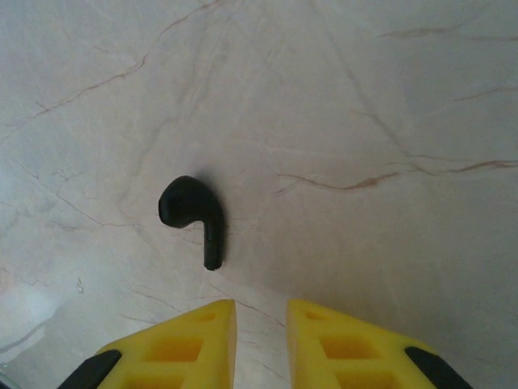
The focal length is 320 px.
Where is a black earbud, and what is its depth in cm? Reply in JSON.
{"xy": [188, 202], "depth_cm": 9.2}
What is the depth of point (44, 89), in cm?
12.3
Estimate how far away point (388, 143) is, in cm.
6.9
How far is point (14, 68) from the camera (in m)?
0.128
